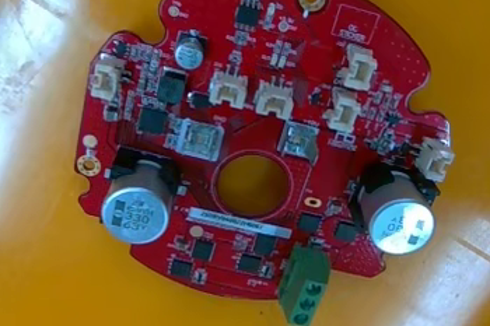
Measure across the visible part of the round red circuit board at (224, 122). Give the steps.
Physical size ≈ 8.9 cm
Opposite edges: (88, 74), (437, 198)
Apparent size = √((437 - 88)² + (198 - 74)²) = 370 px
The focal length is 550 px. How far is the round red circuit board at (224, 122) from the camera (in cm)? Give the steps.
Distance = focal length · physical size / apparent size = 550 · 8.9 / 370 = 13.2 cm
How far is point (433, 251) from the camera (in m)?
0.16
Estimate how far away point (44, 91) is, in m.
0.14
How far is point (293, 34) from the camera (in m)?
0.13
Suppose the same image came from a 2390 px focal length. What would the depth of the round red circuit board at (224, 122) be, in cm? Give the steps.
Distance = focal length · physical size / apparent size = 2390 · 8.9 / 370 = 57.5 cm
